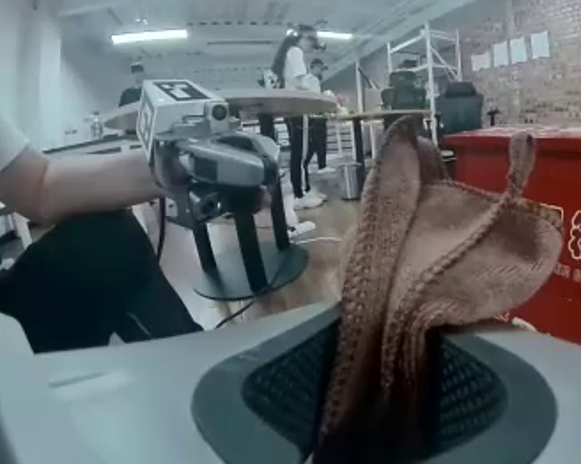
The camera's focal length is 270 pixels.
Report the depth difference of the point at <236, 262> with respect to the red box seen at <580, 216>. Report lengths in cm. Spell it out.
One hundred fifteen centimetres.
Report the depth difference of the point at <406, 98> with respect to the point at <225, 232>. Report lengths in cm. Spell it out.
Fifty-three centimetres.
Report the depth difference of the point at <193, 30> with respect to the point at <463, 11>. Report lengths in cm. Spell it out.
Two hundred twenty-seven centimetres.
